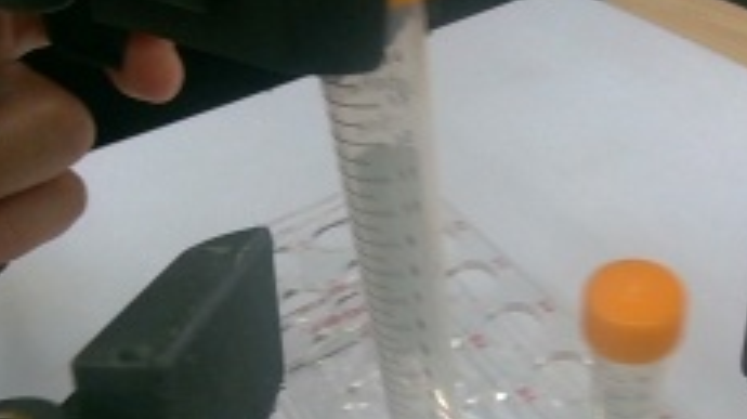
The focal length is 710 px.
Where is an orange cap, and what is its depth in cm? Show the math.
Position in the image: (634, 290)
Endpoints: (582, 311), (683, 311)
Size in pixels = 683 - 582 = 101 px
Real size: about 2.0 cm
Depth = focal length * real size / size in pixels = 710 * 2.0 / 101 = 14.1 cm
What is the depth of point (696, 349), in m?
0.284
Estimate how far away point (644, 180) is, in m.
0.366
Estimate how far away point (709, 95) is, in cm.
42.0
